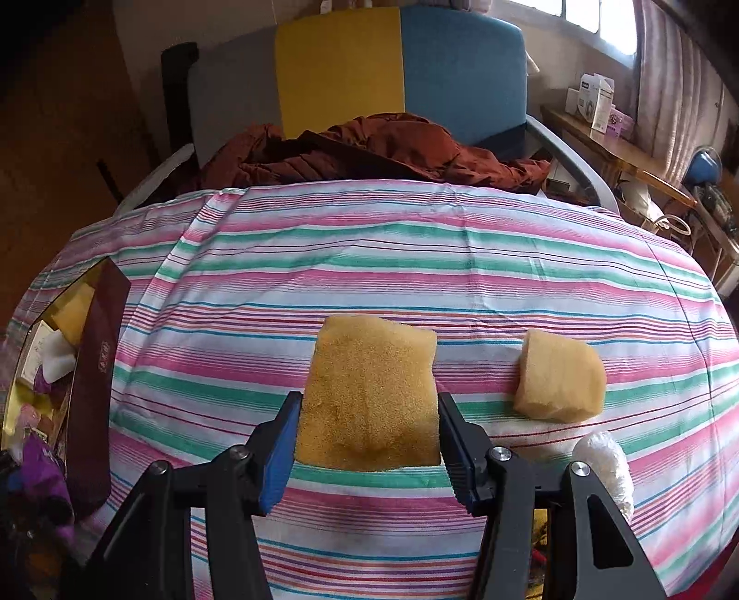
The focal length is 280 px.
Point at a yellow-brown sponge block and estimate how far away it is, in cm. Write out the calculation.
Position in the image: (370, 407)
Edges: (306, 387), (437, 401)
Span in the image = √((437 − 306)² + (401 − 387)²) = 132 px
True span ≈ 5.3 cm
Depth = focal length × true span / span in the image = 280 × 5.3 / 132 = 11.2 cm
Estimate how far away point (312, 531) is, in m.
0.136
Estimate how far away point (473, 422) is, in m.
0.173
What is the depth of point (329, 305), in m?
0.233
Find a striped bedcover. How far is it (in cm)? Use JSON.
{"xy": [237, 278], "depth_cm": 25.9}
